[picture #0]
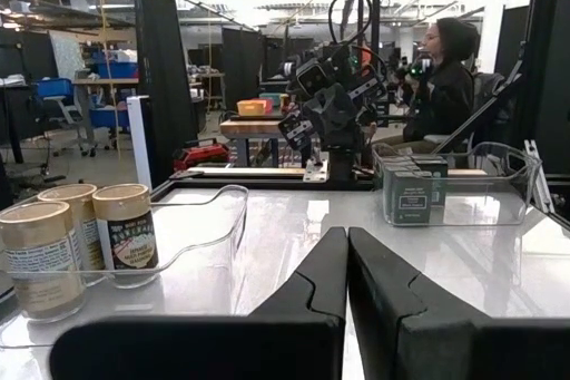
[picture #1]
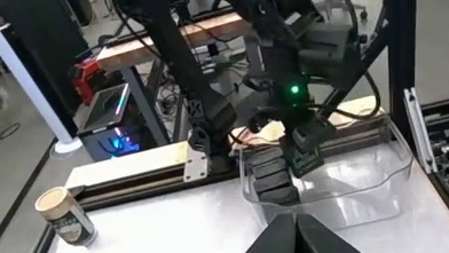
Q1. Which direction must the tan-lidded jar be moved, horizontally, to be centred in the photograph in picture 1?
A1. Right

